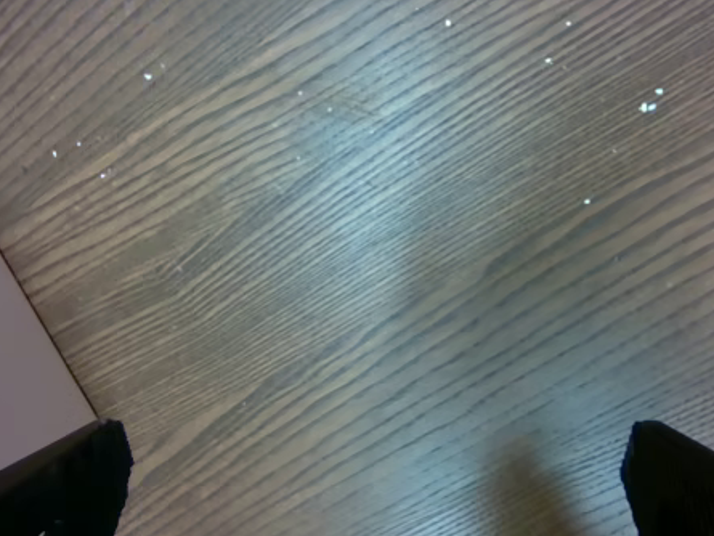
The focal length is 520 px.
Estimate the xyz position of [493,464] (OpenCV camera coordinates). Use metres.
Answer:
(0.079, 0.114, 0.301)

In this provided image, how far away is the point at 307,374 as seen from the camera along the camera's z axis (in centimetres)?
31.1

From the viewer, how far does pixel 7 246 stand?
329 millimetres

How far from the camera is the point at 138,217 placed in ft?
1.023

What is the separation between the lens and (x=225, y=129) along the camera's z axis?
0.295m

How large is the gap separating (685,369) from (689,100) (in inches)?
5.55

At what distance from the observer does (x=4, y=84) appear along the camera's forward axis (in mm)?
312

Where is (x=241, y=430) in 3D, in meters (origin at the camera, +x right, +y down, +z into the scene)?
(-0.071, 0.100, 0.324)

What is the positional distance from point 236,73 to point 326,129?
6.0cm

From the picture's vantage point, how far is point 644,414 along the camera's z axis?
0.927 feet

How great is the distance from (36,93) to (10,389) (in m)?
0.171

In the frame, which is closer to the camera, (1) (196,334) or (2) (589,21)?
(2) (589,21)

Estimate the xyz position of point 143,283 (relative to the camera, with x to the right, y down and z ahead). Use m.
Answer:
(-0.129, 0.009, 0.318)

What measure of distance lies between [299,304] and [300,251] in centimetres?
3.1

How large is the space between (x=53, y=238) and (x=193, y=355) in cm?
11.3

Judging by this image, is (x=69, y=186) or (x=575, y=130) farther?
(x=69, y=186)

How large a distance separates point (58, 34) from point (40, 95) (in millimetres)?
37

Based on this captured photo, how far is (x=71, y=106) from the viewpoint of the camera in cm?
30.7

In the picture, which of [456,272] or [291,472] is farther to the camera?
[291,472]

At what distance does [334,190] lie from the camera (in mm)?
290

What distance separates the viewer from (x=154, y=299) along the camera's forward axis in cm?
31.9
